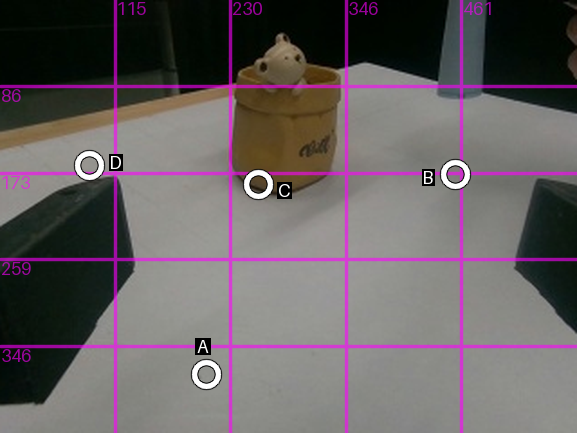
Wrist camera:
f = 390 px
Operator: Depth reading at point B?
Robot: Roughly 33.3 cm
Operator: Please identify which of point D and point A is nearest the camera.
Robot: Point A
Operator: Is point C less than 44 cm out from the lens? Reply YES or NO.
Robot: YES
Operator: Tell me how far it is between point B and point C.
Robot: Roughly 17.3 cm
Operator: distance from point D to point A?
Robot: Roughly 22.7 cm
